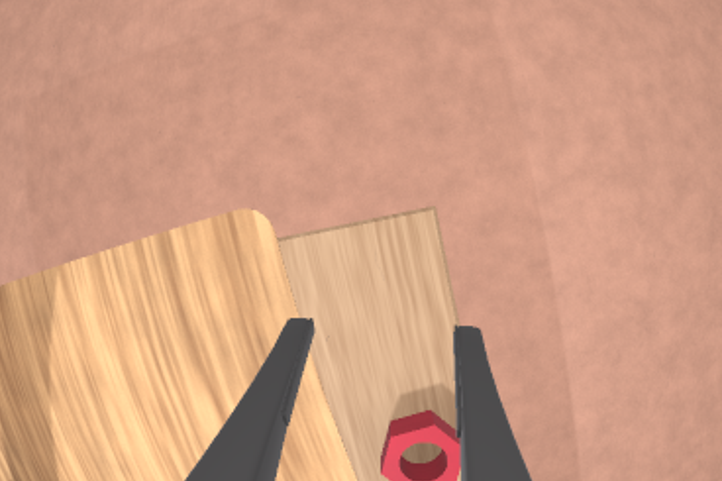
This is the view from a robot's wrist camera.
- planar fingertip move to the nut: Right by 0.007 meters / down by 0.142 meters
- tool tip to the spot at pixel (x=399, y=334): 0.115 meters
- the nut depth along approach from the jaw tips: 0.033 meters
